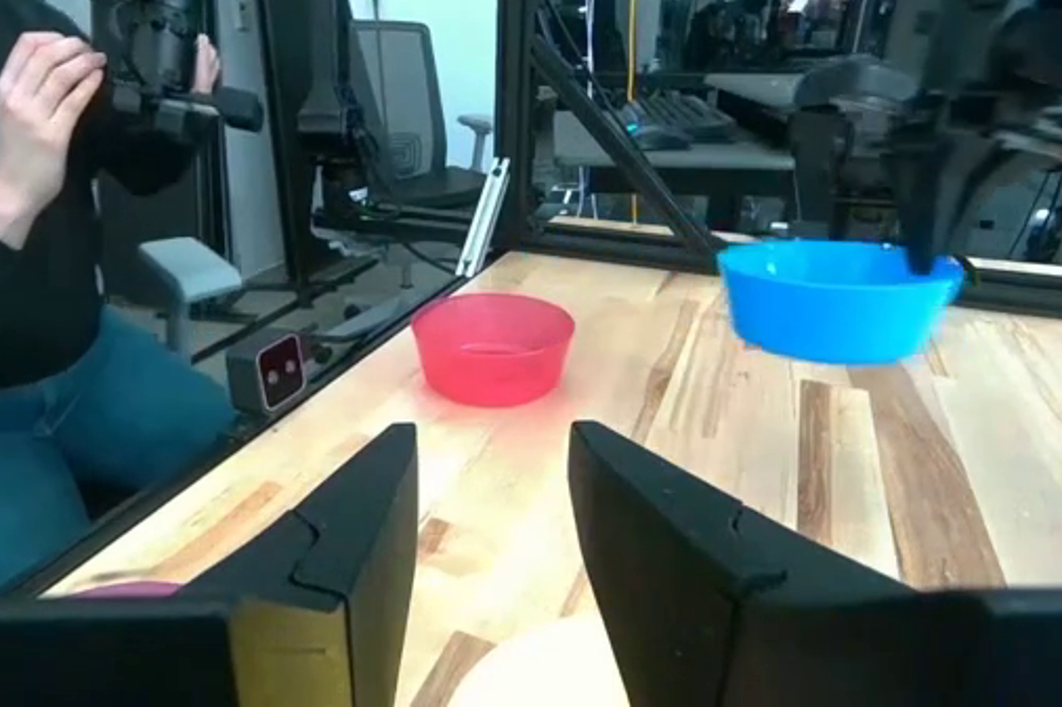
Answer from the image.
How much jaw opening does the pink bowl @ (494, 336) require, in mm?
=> 103 millimeters
